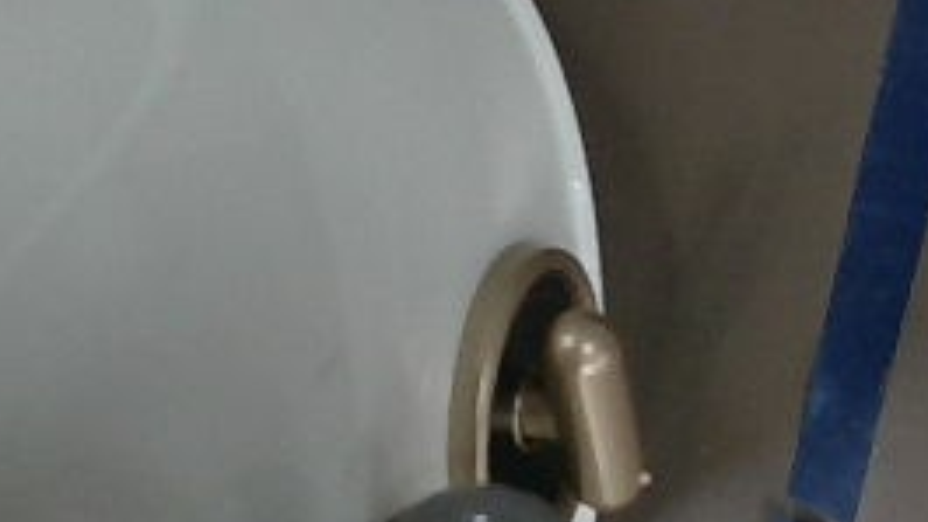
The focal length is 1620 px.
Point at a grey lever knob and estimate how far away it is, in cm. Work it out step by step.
Location: (593, 401)
Endpoints: (456, 374), (630, 391)
Span in pixels = √((630 − 456)² + (391 − 374)²) = 175 px
Physical span ≈ 2.1 cm
Distance = focal length × physical span / span in pixels = 1620 × 2.1 / 175 = 19.4 cm
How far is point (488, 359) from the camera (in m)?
0.184
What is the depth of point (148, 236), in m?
0.145
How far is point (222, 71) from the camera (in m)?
0.160
